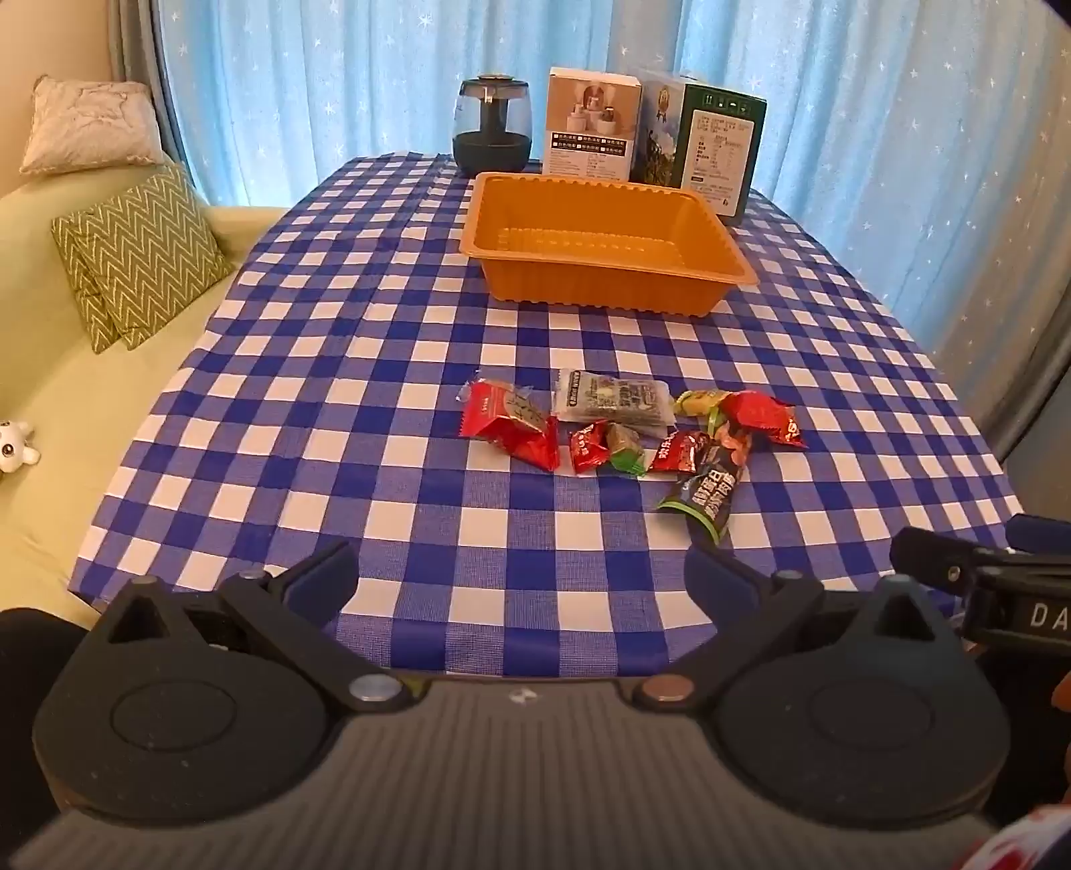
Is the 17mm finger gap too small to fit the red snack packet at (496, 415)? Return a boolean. True
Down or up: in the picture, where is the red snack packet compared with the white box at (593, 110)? Down
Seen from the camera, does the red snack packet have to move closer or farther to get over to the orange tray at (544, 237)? Farther
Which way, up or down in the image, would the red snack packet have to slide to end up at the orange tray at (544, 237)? Up
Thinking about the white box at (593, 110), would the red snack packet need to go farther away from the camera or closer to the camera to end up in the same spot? Farther
